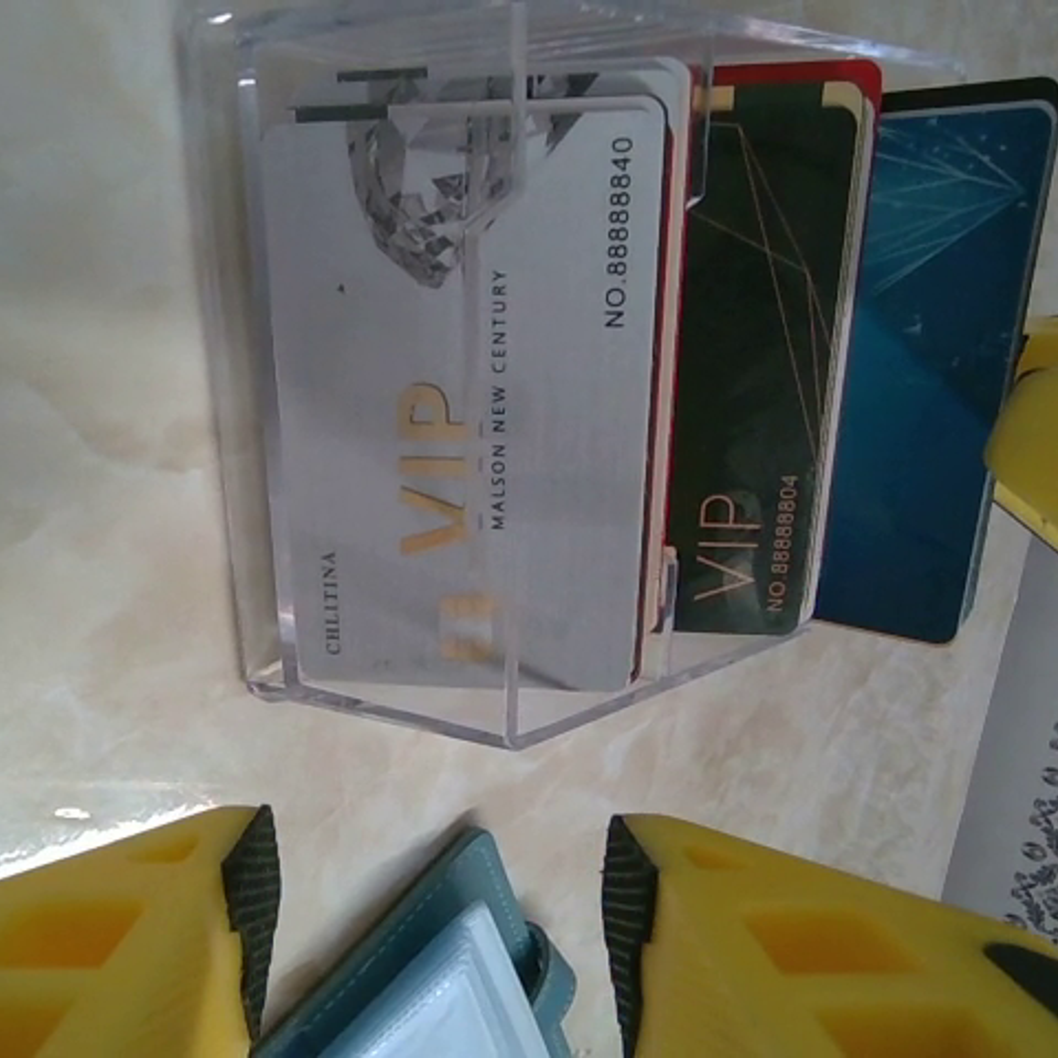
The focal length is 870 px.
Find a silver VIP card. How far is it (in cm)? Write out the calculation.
Position in the image: (466, 265)
Opposite edges: (463, 104), (463, 684)
Apparent size = 684 - 104 = 580 px
Physical size ~ 8.8 cm
Distance = focal length * physical size / apparent size = 870 * 8.8 / 580 = 13.2 cm
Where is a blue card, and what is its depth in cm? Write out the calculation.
Position in the image: (962, 175)
Opposite edges: (899, 635), (974, 85)
Apparent size = sqrt((974 - 899)**2 + (635 - 85)**2) = 555 px
Physical size ~ 9.8 cm
Distance = focal length * physical size / apparent size = 870 * 9.8 / 555 = 15.4 cm
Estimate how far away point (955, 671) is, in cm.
51.9
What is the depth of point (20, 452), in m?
0.116
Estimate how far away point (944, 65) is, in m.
0.309
